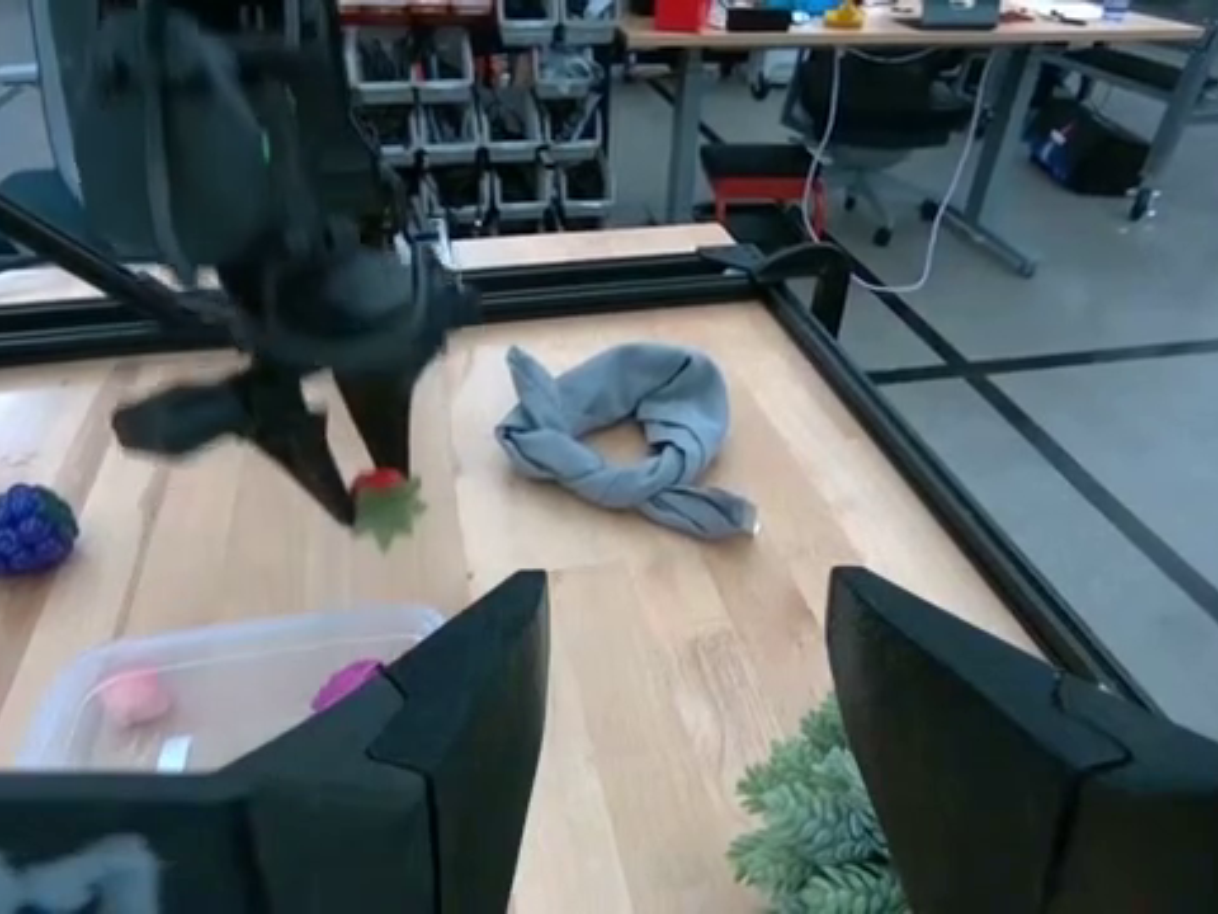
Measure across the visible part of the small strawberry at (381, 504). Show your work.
Real size: about 3.6 cm
Edge pixels: (350, 487), (412, 522)
Apparent size = sqrt((412 - 350)^2 + (522 - 487)^2) = 71 px
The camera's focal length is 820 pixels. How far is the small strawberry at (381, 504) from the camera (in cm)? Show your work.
Depth = focal length * real size / apparent size = 820 * 3.6 / 71 = 41.6 cm
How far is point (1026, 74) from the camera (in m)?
2.924
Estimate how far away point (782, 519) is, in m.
0.529
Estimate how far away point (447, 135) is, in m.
2.272
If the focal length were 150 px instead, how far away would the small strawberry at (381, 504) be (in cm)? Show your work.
Depth = focal length * real size / apparent size = 150 * 3.6 / 71 = 7.6 cm
